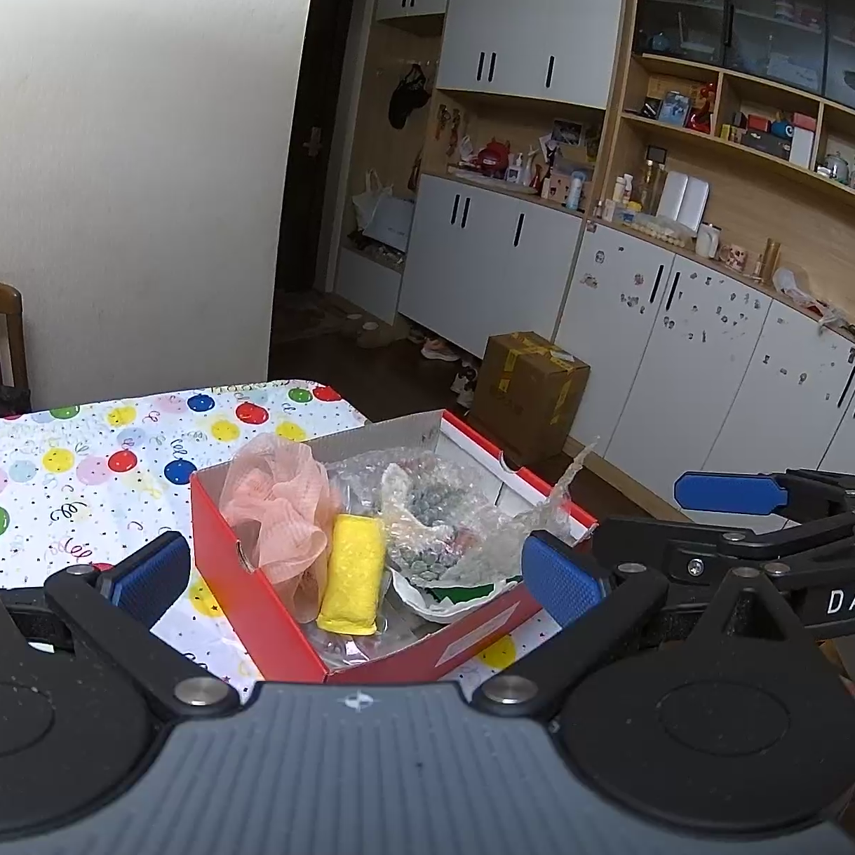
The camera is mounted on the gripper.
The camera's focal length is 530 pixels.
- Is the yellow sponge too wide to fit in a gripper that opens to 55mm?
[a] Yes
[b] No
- b
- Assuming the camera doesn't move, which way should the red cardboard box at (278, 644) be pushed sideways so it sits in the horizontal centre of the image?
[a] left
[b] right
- b
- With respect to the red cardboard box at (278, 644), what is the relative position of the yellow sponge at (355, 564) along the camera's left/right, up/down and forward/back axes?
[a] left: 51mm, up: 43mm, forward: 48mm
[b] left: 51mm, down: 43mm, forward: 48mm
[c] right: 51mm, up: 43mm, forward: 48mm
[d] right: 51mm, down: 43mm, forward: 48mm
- c
